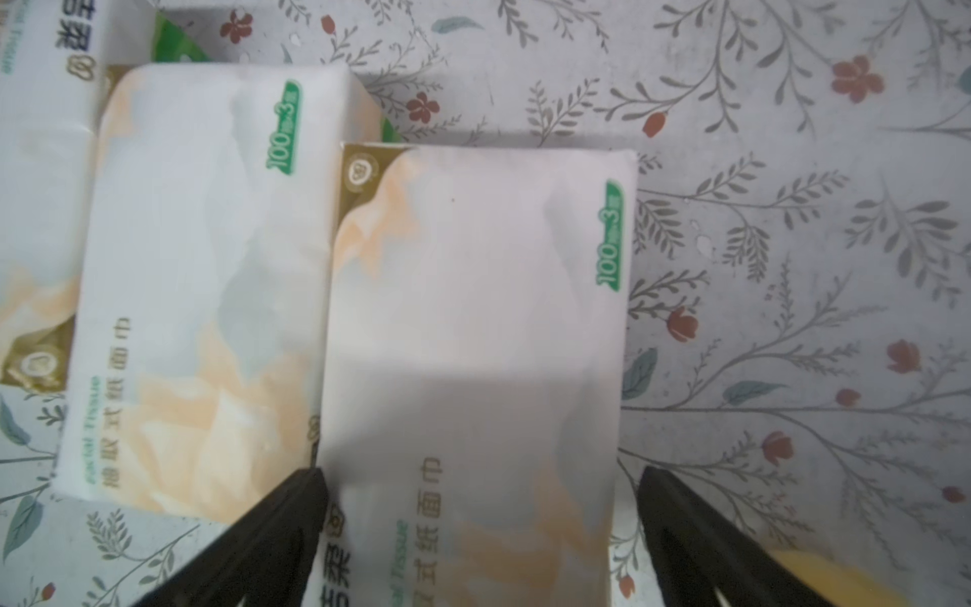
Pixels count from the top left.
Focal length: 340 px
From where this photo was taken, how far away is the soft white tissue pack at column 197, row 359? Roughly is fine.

I'd say 10 cm.

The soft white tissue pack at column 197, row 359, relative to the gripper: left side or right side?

I'm going with left.

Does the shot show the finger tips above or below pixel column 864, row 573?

The finger tips appear above pixel column 864, row 573 in the shot.

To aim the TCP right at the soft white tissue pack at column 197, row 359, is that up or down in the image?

Up, as the camera sees it.

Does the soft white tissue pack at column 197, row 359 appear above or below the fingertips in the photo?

The soft white tissue pack at column 197, row 359 appears above the fingertips in the photo.

